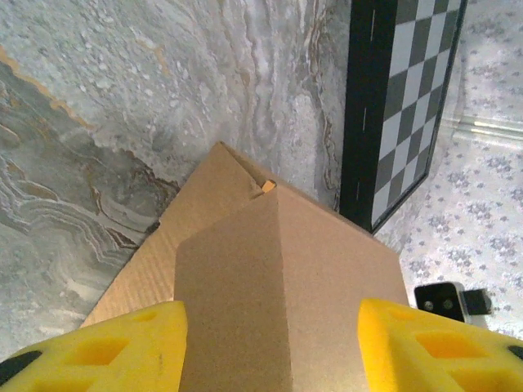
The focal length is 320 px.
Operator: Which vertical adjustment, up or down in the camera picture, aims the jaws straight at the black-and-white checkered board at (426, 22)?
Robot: Up
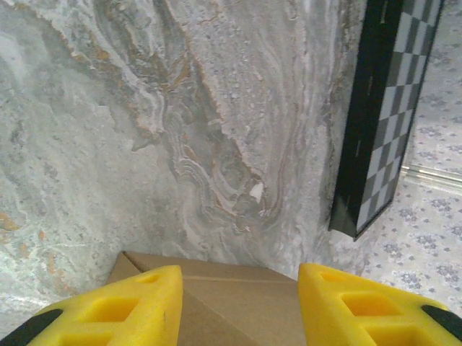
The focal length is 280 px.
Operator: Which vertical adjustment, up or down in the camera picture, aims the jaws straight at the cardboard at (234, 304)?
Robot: Down
